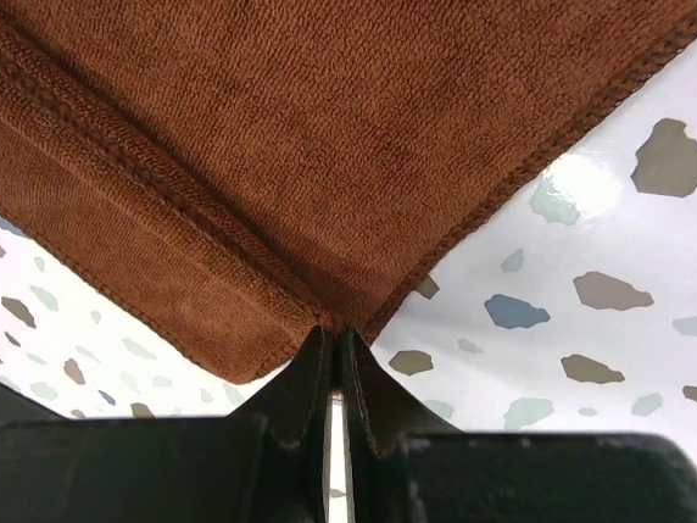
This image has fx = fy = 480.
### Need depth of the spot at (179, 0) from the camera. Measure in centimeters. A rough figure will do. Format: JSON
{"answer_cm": 12}

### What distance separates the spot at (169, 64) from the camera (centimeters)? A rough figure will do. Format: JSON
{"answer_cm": 13}

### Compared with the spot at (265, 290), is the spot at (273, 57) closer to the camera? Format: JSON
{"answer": true}

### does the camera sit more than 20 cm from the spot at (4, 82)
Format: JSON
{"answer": false}

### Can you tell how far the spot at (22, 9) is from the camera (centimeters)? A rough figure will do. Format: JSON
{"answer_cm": 13}

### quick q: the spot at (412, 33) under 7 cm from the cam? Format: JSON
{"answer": false}

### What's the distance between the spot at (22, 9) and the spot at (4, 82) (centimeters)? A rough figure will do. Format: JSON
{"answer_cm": 2}

